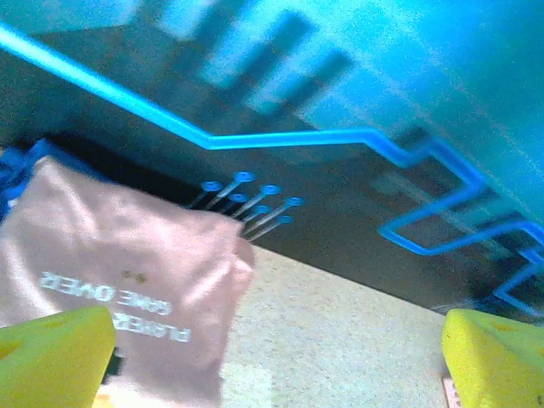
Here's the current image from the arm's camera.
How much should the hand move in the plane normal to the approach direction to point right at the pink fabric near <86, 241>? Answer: Left 7 inches and down 4 inches.
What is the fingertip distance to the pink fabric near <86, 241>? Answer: 10 inches.
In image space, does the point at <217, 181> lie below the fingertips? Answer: No.
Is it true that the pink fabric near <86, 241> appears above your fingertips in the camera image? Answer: Yes.
